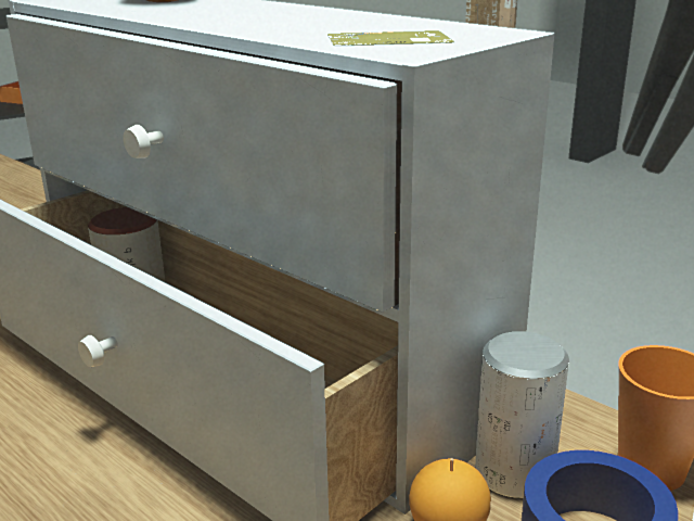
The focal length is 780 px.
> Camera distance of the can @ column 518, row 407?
0.587m.
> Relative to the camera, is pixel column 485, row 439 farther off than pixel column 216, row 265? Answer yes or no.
No.
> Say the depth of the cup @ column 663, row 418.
0.593m.
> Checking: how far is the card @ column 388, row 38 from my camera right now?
0.559m.
